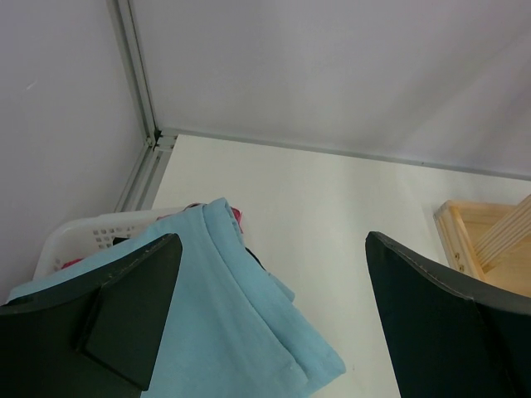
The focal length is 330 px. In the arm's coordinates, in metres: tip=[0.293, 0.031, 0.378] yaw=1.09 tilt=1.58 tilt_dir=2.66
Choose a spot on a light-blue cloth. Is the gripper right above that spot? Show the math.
Light-blue cloth: pixel (236, 339)
Spot straight below the gripper: (251, 356)
Gap right in the image ≈ -0.014 m
Gap up in the image ≈ 0.014 m
Image right, in the arm's axes = (cos(yaw), sin(yaw)) = (cos(1.09), sin(1.09)) = (0.462, 0.887)
Image up, in the arm's axes = (-sin(yaw), cos(yaw)) = (-0.887, 0.462)
Move = gap right × image right + gap up × image up = -0.014 × (0.462, 0.887) + 0.014 × (-0.887, 0.462) = (-0.019, -0.006) m
Goal = tip + move = (0.293, 0.031) + (-0.019, -0.006) = (0.274, 0.025) m
Length of the move = √((-0.019)² + (-0.006)²) = 0.01992 m
Lined up (within 0.02 m)? 0.01992 < 0.02, so yes
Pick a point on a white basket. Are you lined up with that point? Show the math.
White basket: pixel (80, 238)
Spot straight below the gripper: (251, 356)
Gap right in the image ≈ -0.238 m
Gap up in the image ≈ 0.162 m
Image right, in the arm's axes = (cos(yaw), sin(yaw)) = (cos(1.09), sin(1.09)) = (0.462, 0.887)
Image up, in the arm's axes = (-sin(yaw), cos(yaw)) = (-0.887, 0.462)
Move = gap right × image right + gap up × image up = -0.238 × (0.462, 0.887) + 0.162 × (-0.887, 0.462) = (-0.254, -0.136) m
Goal = tip + move = (0.293, 0.031) + (-0.254, -0.136) = (0.039, -0.105) m
Length of the move = √((-0.254)² + (-0.136)²) = 0.288 m
Lined up (within 0.02 m)? 0.288 ≥ 0.02, so no
